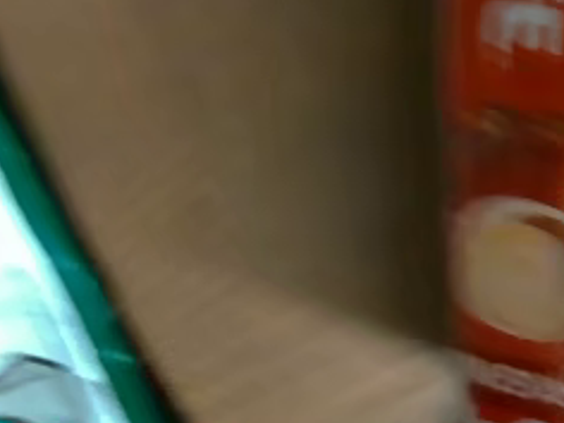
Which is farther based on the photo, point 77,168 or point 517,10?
point 77,168

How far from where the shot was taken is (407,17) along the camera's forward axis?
10.9 cm

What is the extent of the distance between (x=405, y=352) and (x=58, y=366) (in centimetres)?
6.4

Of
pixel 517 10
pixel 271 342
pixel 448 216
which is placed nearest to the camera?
pixel 517 10

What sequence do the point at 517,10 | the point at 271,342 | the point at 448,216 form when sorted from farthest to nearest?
the point at 271,342, the point at 448,216, the point at 517,10

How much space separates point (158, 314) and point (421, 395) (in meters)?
0.051

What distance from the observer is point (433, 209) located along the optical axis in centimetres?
11.3

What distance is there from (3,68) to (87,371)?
5.7 cm

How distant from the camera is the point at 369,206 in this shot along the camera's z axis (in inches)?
4.64

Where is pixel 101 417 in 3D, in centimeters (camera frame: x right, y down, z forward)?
(-3.1, 3.6, 14.2)

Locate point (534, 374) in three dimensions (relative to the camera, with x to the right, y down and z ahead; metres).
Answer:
(0.031, 0.020, 0.092)

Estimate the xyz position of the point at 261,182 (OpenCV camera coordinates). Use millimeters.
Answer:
(-3, -5, 127)

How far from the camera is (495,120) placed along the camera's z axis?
0.088 m

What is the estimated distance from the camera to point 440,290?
4.52 inches

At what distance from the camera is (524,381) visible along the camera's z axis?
0.092 m

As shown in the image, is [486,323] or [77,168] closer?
[486,323]

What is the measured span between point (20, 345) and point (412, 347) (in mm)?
72

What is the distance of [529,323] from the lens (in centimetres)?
9.0

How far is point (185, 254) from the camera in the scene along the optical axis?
0.139m

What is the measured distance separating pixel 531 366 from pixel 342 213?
4.0cm

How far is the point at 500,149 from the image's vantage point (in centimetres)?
8.8

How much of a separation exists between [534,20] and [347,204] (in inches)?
1.76

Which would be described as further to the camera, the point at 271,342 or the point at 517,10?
the point at 271,342
